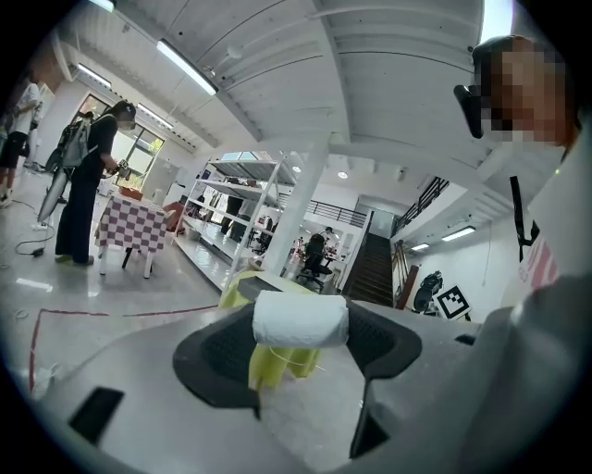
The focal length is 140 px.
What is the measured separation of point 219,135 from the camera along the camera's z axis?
3.039m

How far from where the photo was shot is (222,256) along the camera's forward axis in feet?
8.694

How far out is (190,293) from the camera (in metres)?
1.333

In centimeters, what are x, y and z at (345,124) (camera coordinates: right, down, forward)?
(62.5, -145.8, 153.6)

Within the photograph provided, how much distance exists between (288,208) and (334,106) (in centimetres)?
159.2

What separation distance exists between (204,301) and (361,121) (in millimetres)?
3074

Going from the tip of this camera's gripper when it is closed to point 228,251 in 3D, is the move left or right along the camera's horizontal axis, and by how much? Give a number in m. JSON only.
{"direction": "left", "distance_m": 0.885}

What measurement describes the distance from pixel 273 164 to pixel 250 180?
1.156 m

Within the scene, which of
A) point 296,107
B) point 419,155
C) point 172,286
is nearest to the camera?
point 172,286

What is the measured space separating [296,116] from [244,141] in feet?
5.494

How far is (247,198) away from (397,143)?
2.610 m

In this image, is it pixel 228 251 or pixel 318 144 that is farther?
pixel 318 144

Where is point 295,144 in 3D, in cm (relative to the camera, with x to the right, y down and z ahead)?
(-5.5, -159.9, 227.0)

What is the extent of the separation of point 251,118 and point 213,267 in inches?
111.61

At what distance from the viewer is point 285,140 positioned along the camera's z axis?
239.2 centimetres

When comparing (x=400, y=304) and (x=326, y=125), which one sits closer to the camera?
(x=326, y=125)

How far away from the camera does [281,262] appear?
76.10 inches

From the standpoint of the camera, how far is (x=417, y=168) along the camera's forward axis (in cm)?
155.2

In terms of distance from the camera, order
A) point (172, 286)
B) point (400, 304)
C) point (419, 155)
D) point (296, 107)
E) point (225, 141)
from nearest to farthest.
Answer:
point (172, 286)
point (419, 155)
point (296, 107)
point (400, 304)
point (225, 141)

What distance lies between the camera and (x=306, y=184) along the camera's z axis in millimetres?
1909

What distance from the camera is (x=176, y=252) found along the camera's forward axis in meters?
2.089

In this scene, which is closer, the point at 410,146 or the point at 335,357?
the point at 335,357

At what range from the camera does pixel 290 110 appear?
5.922 ft

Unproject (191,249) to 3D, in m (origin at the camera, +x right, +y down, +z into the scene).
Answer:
(-2.039, 0.304, 2.291)

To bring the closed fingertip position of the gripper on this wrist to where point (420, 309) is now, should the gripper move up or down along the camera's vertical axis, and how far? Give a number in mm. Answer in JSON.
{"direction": "down", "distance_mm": 1237}

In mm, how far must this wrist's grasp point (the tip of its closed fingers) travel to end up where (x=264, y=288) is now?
592

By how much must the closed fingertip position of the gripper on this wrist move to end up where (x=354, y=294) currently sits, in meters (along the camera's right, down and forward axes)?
(1.386, 1.469, 3.065)
